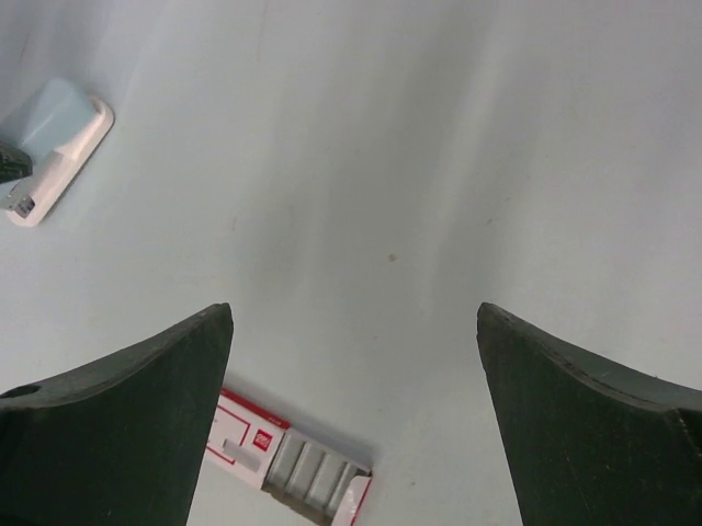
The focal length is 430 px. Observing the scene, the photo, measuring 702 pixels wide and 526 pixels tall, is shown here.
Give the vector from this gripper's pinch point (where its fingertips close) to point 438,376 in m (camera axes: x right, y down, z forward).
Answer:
(0.049, 0.049, 0.087)

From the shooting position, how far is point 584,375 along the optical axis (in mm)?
83

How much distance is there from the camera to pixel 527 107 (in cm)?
23.6

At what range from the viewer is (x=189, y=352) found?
113mm

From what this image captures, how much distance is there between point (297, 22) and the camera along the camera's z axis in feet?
0.917

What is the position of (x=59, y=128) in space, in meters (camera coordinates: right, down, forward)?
(-0.198, -0.087, 0.287)

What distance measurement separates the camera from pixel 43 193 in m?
0.307

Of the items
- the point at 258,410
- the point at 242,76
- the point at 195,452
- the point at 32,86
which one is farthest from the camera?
the point at 32,86

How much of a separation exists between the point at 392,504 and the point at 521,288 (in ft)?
0.460

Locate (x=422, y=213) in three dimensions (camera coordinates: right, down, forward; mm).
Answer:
(40, -26, 247)

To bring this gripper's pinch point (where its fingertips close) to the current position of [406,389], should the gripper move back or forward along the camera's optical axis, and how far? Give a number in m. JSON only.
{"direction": "forward", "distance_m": 0.091}

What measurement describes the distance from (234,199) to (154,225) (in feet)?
0.208

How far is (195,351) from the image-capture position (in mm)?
117

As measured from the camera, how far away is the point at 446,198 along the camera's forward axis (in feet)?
0.801

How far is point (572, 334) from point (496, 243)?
0.061 m

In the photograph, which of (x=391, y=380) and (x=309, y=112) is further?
(x=309, y=112)

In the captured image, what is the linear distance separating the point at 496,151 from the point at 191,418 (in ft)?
0.668

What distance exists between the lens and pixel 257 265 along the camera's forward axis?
27.3cm

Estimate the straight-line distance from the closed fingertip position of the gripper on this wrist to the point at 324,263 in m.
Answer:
0.113

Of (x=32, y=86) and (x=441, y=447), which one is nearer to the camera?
(x=441, y=447)

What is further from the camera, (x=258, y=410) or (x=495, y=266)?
(x=258, y=410)

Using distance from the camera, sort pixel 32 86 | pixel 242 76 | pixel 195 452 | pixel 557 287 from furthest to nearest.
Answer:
pixel 32 86
pixel 242 76
pixel 557 287
pixel 195 452

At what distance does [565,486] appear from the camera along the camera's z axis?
85mm

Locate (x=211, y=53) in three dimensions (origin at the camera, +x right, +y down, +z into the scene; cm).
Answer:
(-9.8, -14.2, 29.6)

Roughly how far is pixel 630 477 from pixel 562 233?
18.0 cm

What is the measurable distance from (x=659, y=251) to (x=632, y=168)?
0.045 metres

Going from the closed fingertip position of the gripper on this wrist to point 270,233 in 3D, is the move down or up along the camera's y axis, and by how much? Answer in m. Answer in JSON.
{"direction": "up", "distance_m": 0.033}
